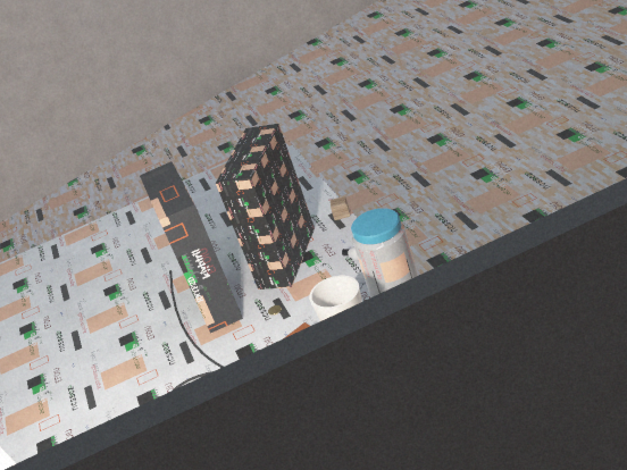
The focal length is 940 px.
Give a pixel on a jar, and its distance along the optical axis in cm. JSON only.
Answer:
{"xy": [383, 250], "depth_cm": 129.3}

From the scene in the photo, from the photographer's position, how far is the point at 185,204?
1351 mm

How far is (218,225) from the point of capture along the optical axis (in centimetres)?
171.6

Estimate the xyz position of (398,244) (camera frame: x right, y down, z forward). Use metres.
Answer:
(0.116, 0.013, 1.298)

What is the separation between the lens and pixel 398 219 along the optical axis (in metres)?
1.300

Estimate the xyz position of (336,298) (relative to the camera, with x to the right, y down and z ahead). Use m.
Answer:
(0.032, 0.088, 1.305)

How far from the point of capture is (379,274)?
51.85 inches

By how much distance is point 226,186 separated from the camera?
4.597 feet

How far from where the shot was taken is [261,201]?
1.412 meters

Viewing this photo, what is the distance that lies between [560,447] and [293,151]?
132.1 cm

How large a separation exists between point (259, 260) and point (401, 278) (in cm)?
25.8

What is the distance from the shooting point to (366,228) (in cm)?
130.3

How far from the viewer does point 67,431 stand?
1.358 metres

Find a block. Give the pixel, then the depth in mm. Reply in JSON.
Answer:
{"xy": [340, 208], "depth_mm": 1604}

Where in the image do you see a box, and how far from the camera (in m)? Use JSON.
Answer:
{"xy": [191, 246], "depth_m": 1.374}

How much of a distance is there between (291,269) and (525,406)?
94.8cm
